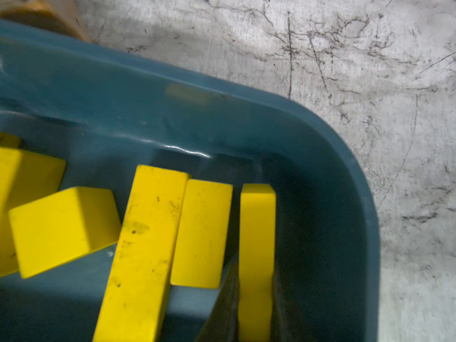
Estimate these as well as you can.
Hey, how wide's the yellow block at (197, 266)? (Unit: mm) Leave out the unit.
24
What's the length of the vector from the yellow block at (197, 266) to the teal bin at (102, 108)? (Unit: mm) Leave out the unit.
91
